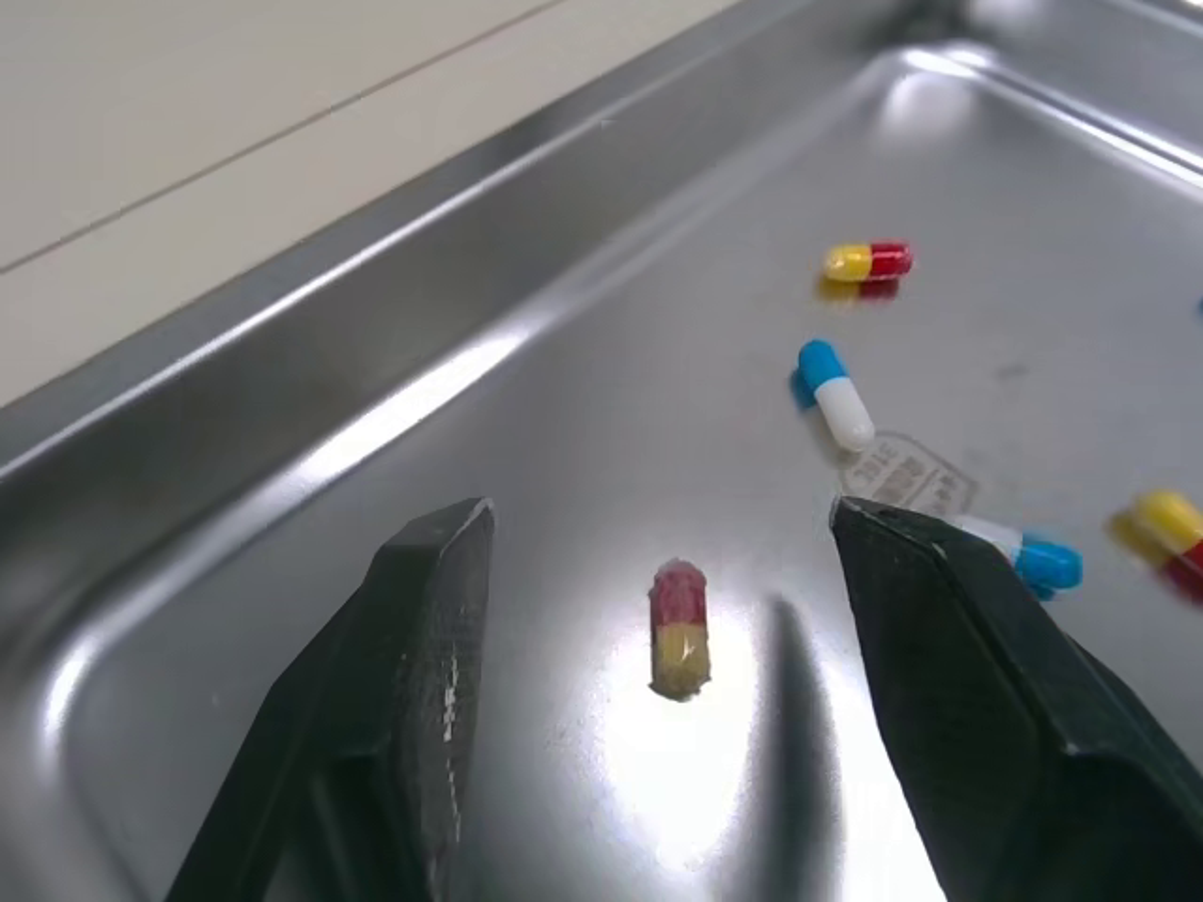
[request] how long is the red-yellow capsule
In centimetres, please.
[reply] 2.2
